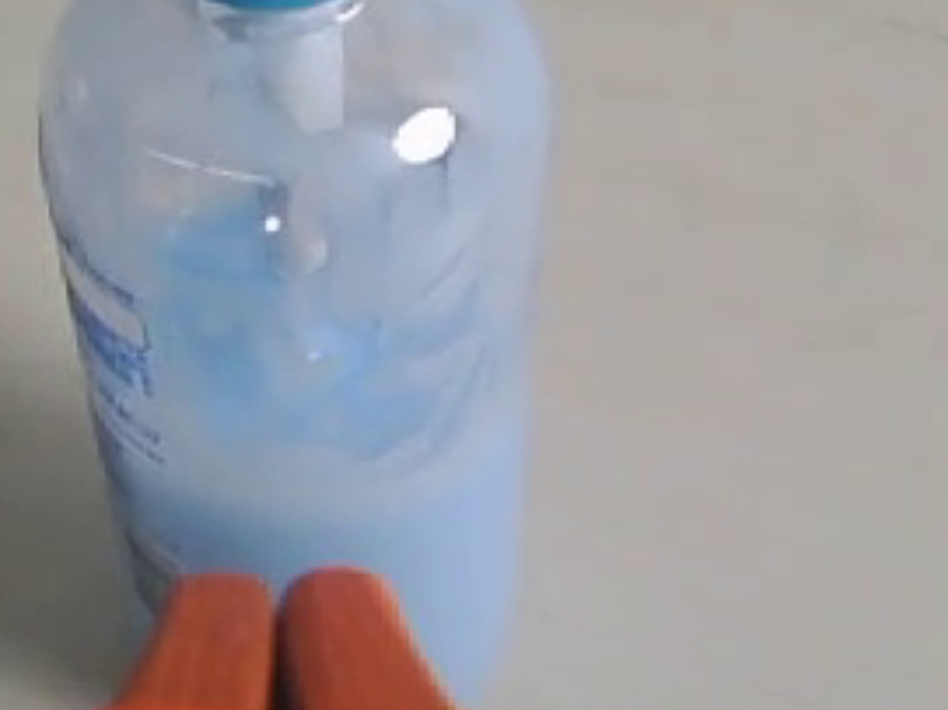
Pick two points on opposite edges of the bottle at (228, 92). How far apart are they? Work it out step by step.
Actual span ≈ 8.1 cm
Endpoints: (40, 124), (534, 42)
Apparent span = √((534 − 40)² + (124 − 42)²) = 501 px
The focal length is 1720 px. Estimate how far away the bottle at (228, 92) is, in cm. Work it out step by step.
Distance = focal length × actual span / apparent span = 1720 × 8.1 / 501 = 27.8 cm
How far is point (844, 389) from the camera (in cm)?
44.7
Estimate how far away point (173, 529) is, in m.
0.324
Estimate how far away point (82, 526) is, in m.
0.434
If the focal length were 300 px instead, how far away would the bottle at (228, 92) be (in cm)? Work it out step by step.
Distance = focal length × actual span / apparent span = 300 × 8.1 / 501 = 4.9 cm
